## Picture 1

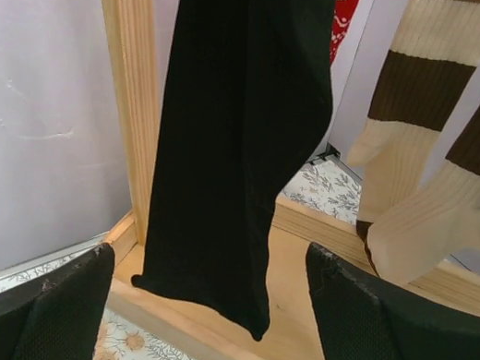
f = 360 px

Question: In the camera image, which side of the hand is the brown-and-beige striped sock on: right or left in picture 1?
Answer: right

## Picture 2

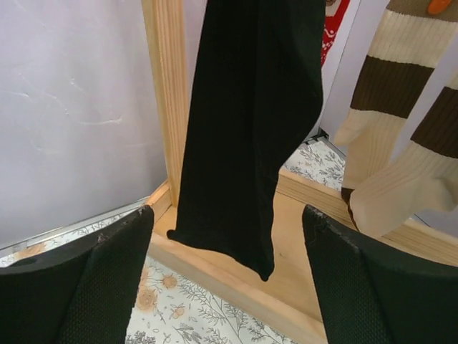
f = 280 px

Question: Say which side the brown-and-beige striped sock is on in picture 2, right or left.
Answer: right

